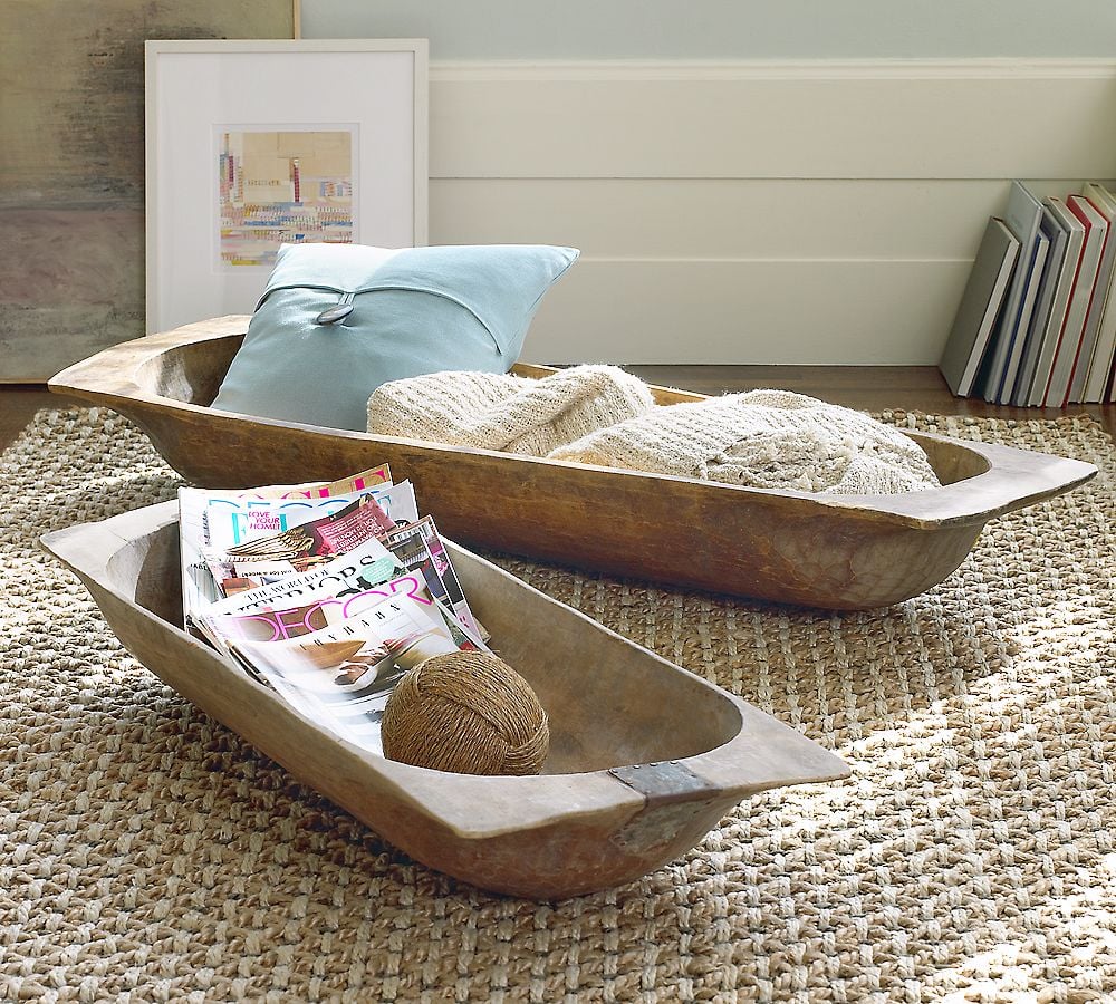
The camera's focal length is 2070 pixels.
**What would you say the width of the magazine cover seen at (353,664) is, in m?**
It measures about 0.190 m.

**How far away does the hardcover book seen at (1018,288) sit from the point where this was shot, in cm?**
The camera is 330.2 cm from the hardcover book seen at (1018,288).

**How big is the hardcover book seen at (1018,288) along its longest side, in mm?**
around 342 mm

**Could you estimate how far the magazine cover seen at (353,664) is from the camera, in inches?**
Somewhere near 79.5 in.

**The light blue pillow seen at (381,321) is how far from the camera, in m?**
Somewhere near 2.651 m.

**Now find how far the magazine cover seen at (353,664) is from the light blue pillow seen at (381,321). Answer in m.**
The distance is about 0.743 m.

